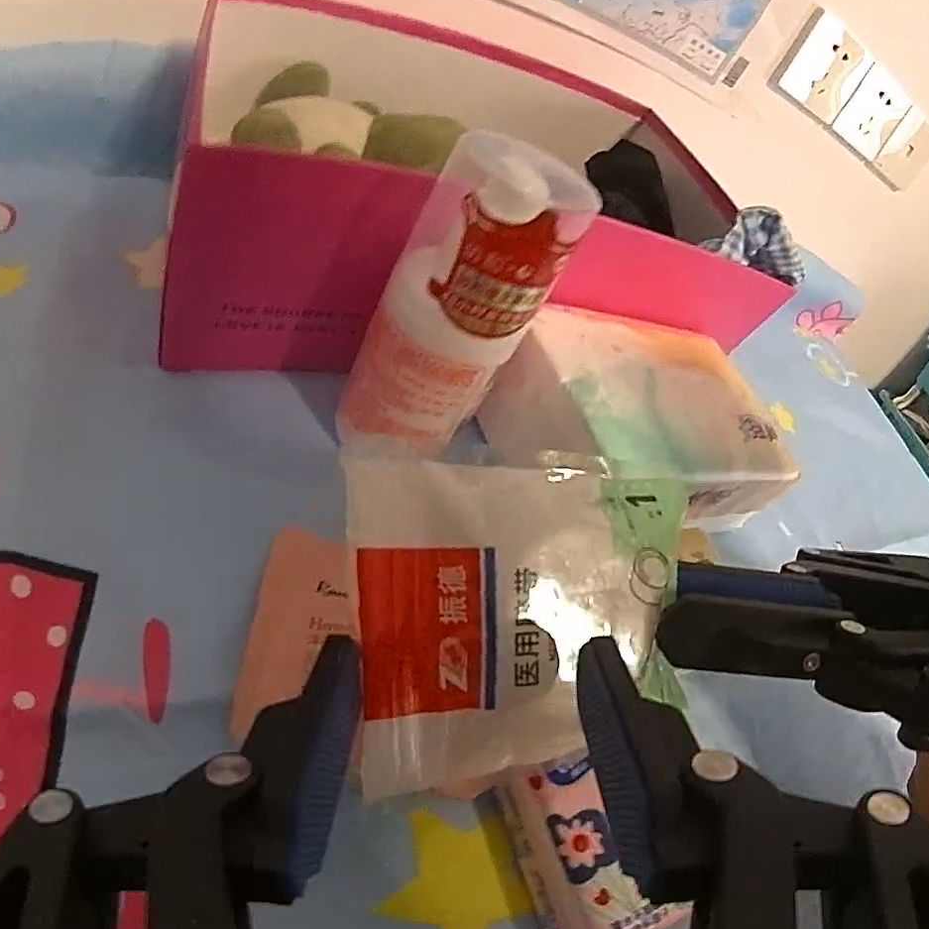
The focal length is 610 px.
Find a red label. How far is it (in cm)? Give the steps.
Location: (422, 599)
Edge pixels: (424, 549), (431, 712)
Apparent span = √((431 - 424)² + (712 - 549)²) = 163 px
Physical span ≈ 3.5 cm
Depth = focal length × physical span / apparent span = 610 × 3.5 / 163 = 13.1 cm
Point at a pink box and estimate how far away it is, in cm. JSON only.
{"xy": [285, 250], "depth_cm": 17.2}
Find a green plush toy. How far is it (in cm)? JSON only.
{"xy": [295, 111], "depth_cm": 23.0}
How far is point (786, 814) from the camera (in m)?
0.064
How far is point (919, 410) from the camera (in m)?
0.760
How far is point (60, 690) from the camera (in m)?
0.128
